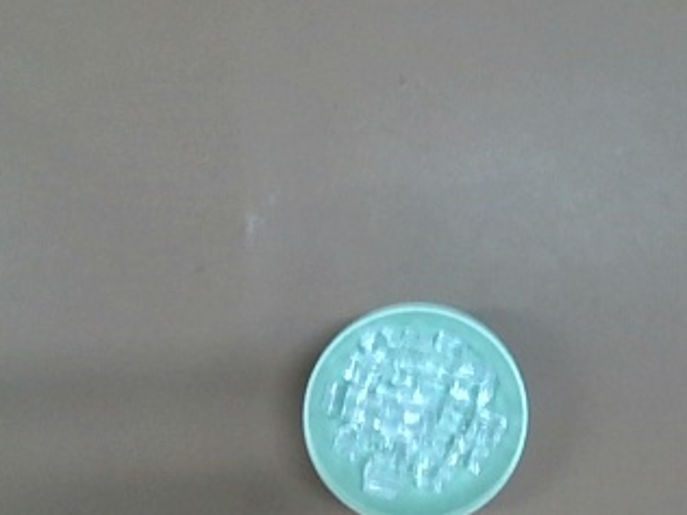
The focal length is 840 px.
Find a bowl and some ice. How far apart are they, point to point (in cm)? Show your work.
Bowl: pixel (325, 448), depth ≈ 52.4 cm
Ice: pixel (411, 405), depth ≈ 53.5 cm
Difference across the image ≈ 6.0 cm
Depth difference = 53.5 - 52.4 = 1.1 cm
Total distance = sqrt(difference across the image^2 + depth difference^2) = sqrt(6.0^2 + 1.1^2) = 6.1 cm
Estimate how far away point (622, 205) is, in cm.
54.4
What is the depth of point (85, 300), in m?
0.550
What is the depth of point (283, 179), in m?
0.543
